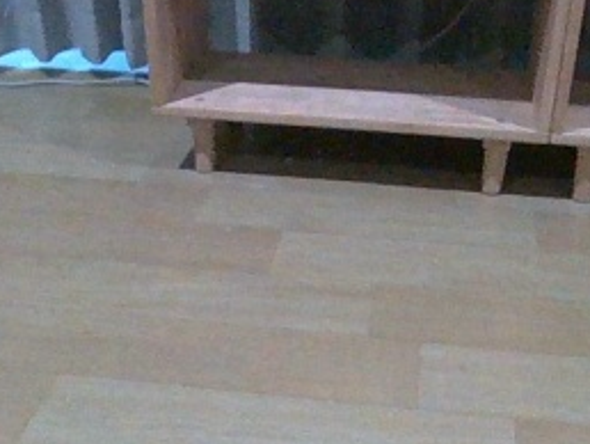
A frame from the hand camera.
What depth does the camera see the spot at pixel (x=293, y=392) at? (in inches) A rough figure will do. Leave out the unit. 37
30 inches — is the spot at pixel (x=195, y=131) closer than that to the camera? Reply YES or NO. NO
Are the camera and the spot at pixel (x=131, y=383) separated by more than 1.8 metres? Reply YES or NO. NO
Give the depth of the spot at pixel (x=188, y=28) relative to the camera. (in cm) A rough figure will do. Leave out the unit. 156
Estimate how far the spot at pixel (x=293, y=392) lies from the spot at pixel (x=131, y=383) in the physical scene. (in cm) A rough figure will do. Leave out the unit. 17
